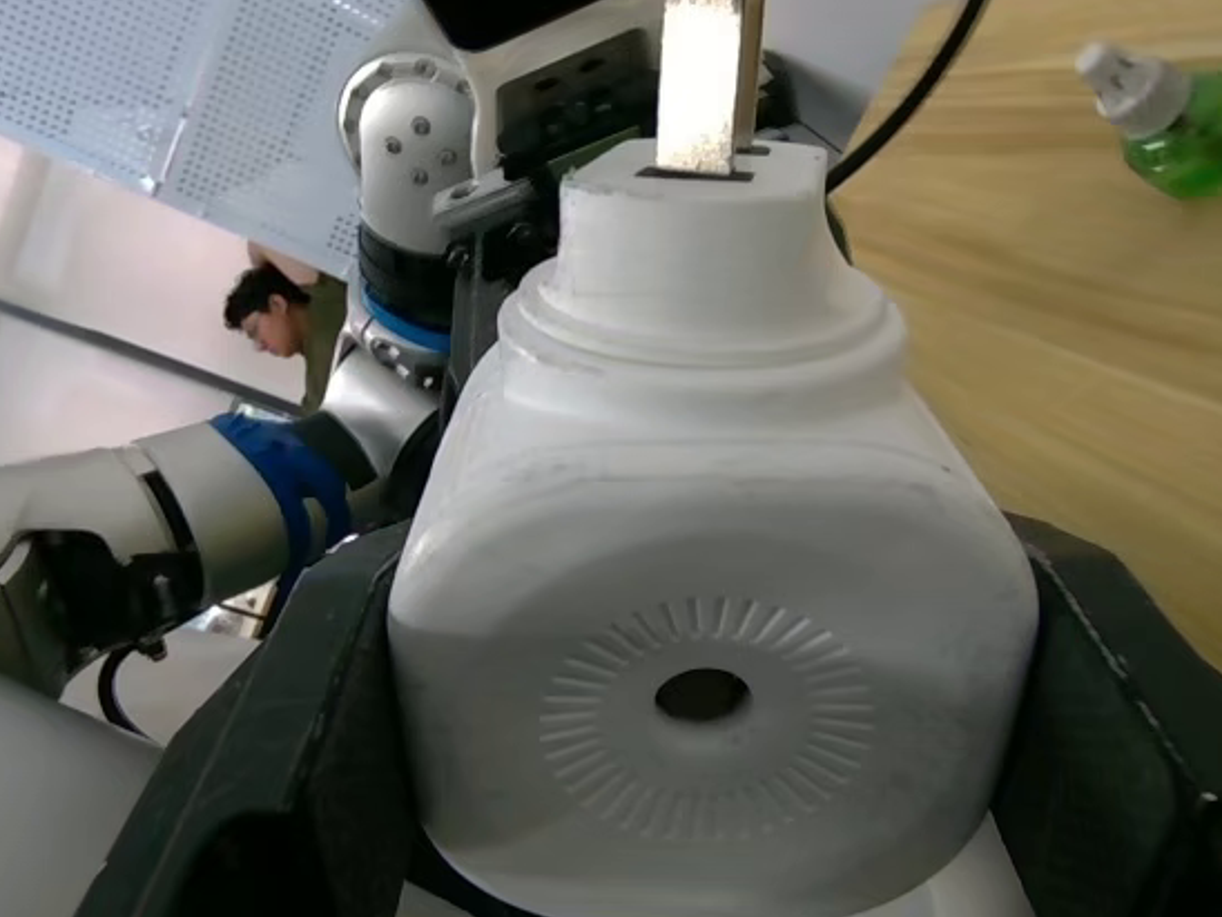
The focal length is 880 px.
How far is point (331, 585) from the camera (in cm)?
8.1
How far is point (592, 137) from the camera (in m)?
0.194
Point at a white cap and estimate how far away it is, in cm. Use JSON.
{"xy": [1142, 94], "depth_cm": 33.6}
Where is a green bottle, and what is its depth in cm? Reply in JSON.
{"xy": [1198, 132], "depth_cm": 33.2}
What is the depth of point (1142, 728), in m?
0.061
